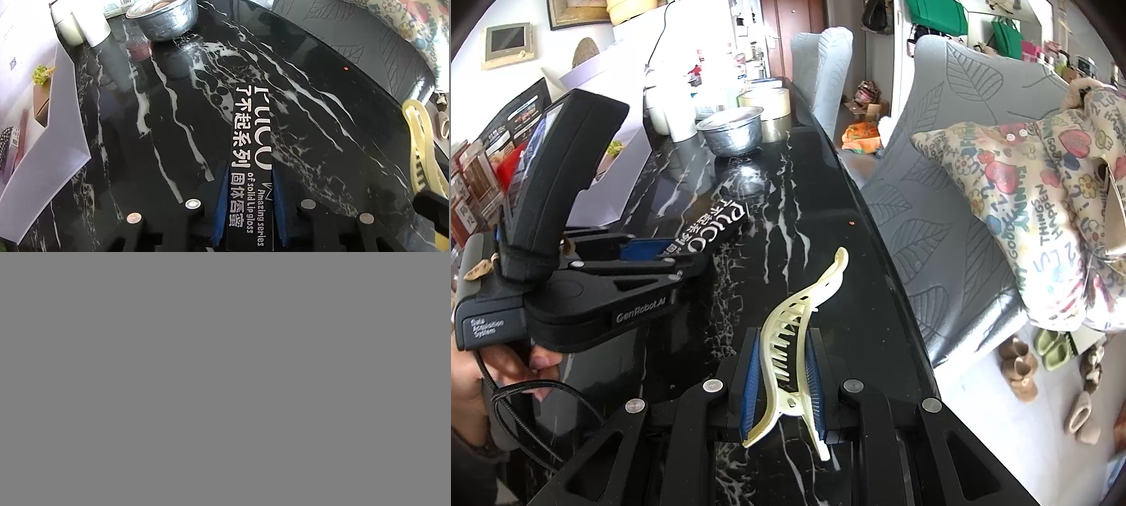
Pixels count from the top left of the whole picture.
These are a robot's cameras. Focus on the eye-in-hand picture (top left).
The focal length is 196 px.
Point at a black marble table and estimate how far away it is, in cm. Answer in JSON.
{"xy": [185, 124], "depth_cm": 15.4}
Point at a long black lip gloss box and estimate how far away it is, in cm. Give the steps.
Location: (251, 152)
Opposite edges: (229, 167), (271, 167)
Span in the image = 271 - 229 = 42 px
Actual span: about 2.4 cm
Depth = focal length * actual span / span in the image = 196 * 2.4 / 42 = 11.2 cm
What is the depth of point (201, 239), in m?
0.06
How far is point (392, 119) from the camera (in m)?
0.15
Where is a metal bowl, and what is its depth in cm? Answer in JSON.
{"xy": [164, 12], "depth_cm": 17.6}
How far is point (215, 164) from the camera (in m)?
0.13
